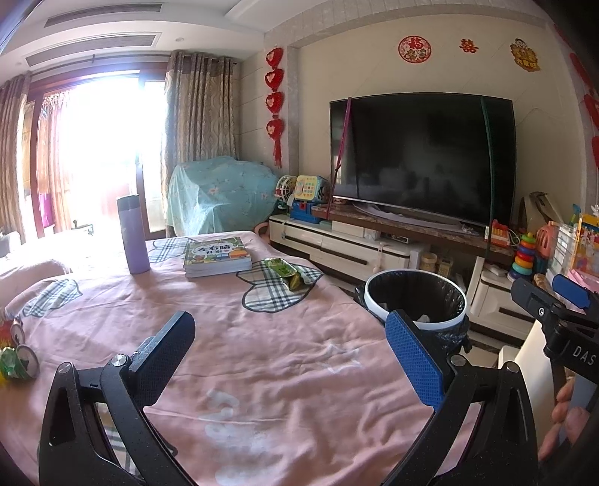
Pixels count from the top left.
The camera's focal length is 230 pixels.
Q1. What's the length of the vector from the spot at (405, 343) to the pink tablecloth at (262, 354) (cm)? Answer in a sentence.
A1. The direct distance between the spot at (405, 343) and the pink tablecloth at (262, 354) works out to 23.6 centimetres.

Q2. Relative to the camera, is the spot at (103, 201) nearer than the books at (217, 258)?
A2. no

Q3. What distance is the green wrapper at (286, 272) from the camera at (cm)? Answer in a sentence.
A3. Measured from the camera, the green wrapper at (286, 272) is 46.8 centimetres away.

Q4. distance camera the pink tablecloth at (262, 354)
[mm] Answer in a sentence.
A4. Looking through the camera, the pink tablecloth at (262, 354) is about 280 millimetres away.

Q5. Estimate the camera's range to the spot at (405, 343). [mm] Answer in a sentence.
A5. The camera is separated from the spot at (405, 343) by 85 millimetres.

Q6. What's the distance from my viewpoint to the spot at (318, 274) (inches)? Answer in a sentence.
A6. From where the picture was taken, the spot at (318, 274) is about 19.3 inches away.

